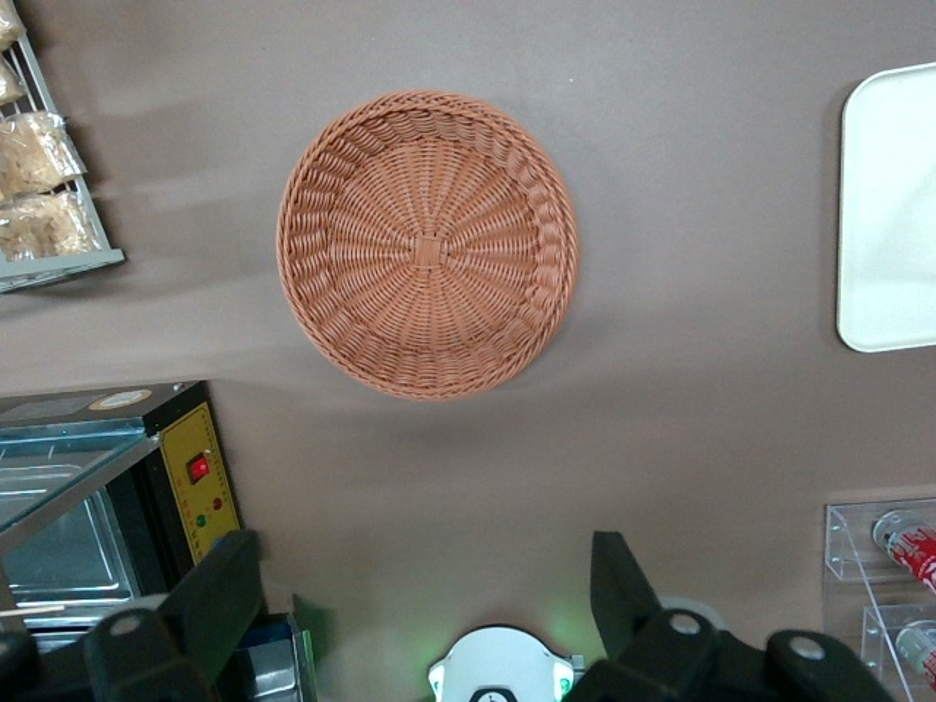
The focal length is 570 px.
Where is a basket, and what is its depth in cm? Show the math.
Position in the image: (427, 242)
Endpoints: (427, 92), (427, 398)
Apparent size = 398 − 92 = 306 px
Physical size ≈ 28.9 cm
Distance from the camera = focal length × physical size ÷ apparent size = 570 × 28.9 ÷ 306 = 53.8 cm
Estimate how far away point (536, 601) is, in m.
0.713
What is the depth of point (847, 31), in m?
0.511
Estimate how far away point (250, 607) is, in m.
0.144
